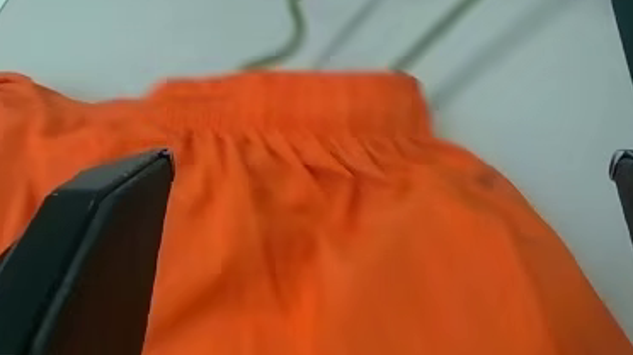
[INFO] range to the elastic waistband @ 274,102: 30.3 centimeters
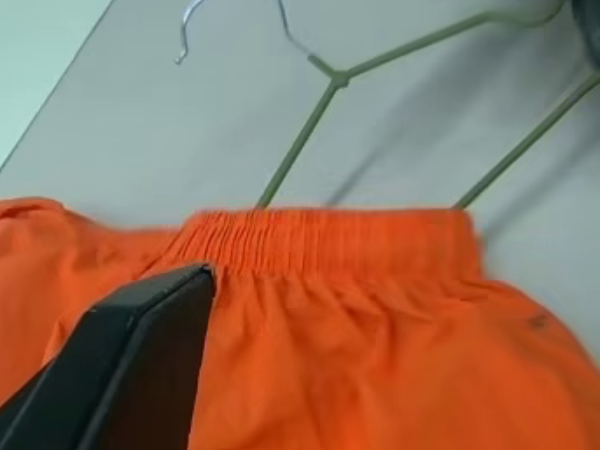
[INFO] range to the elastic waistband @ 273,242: 29.8 centimeters
